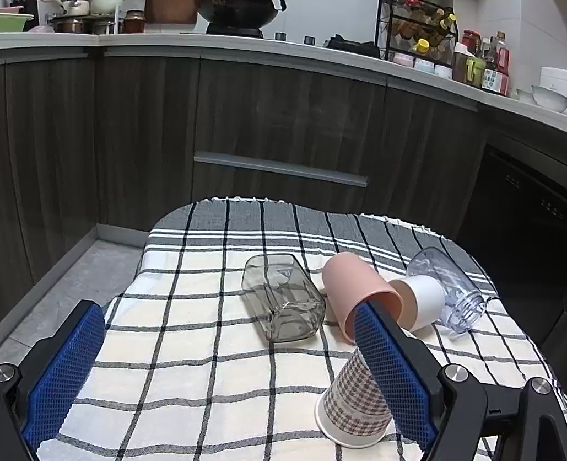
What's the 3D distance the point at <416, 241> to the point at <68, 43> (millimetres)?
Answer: about 1029 millimetres
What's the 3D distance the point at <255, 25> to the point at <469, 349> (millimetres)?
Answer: about 1243 millimetres
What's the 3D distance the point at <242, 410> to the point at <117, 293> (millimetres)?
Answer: about 921 millimetres
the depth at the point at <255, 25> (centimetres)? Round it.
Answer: about 112 centimetres
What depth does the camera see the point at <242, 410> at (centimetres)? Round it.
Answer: about 26 centimetres
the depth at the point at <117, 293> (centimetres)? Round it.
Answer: about 102 centimetres
